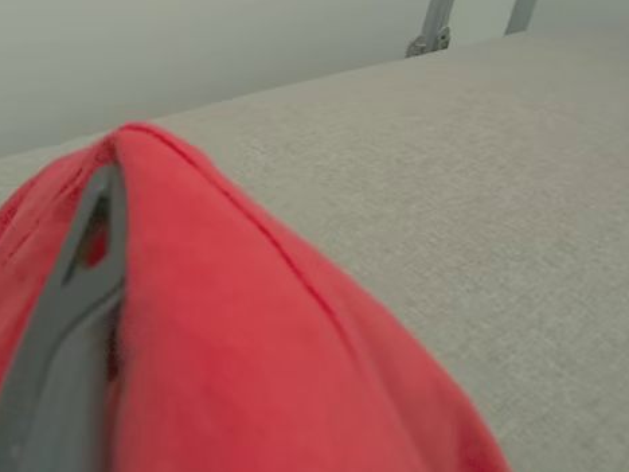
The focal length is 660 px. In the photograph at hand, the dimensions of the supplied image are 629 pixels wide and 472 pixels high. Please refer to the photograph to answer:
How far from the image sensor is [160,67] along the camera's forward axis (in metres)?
0.792

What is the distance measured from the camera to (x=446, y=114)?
1.728 ft

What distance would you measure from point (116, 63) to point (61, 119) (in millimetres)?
94

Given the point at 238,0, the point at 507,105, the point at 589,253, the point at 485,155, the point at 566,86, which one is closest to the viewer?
the point at 589,253

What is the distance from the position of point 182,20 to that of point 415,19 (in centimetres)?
52.6

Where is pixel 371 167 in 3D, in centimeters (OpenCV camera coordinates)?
(3.4, -4.4, 43.5)

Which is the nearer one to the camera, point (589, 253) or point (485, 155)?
point (589, 253)

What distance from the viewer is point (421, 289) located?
1.125 feet

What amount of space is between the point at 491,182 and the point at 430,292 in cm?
12.9

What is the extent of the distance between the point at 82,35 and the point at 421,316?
20.78 inches

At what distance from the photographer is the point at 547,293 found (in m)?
0.361

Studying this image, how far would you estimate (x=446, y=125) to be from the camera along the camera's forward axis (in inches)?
19.93

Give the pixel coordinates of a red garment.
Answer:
(281, 424)

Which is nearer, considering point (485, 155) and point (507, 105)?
point (485, 155)

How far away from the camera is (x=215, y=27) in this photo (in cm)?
82.7

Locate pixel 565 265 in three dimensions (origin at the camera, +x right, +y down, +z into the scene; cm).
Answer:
(12.5, 1.3, 38.3)

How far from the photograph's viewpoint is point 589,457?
287 millimetres

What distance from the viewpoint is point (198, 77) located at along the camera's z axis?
85.3 cm
